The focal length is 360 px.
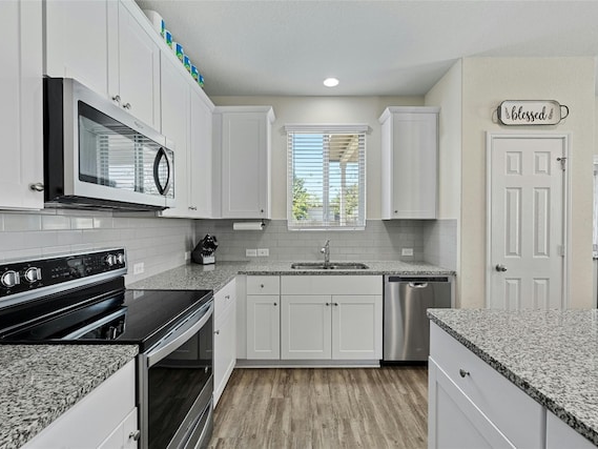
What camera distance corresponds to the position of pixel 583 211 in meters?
2.96

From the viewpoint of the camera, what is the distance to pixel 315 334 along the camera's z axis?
3193 millimetres

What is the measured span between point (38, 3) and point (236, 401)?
8.25ft

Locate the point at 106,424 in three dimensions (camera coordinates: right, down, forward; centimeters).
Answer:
(-54, 56, 102)

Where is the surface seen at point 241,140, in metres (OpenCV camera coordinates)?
(-0.56, -0.82, 3.53)

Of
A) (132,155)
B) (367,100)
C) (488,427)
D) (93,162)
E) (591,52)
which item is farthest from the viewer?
(367,100)

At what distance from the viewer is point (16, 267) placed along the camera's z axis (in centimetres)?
133

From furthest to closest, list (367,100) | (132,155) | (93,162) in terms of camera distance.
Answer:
(367,100), (132,155), (93,162)

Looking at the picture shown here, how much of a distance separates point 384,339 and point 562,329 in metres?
2.03

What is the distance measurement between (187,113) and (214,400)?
2062mm

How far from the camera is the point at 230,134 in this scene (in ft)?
11.6

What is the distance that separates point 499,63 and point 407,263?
197 centimetres

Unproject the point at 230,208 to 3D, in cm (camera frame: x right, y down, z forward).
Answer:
(-67, -15, 355)

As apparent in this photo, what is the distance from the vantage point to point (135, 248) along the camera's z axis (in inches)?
98.6

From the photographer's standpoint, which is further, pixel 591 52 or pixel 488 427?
pixel 591 52

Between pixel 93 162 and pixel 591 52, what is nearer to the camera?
pixel 93 162

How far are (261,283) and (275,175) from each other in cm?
128

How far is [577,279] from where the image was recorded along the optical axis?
298 centimetres

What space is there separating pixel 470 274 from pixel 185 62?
9.33 ft

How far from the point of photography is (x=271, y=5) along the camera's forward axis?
225 cm

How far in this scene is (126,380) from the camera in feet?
3.77

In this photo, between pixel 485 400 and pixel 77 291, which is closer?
pixel 485 400

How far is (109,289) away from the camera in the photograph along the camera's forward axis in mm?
1949
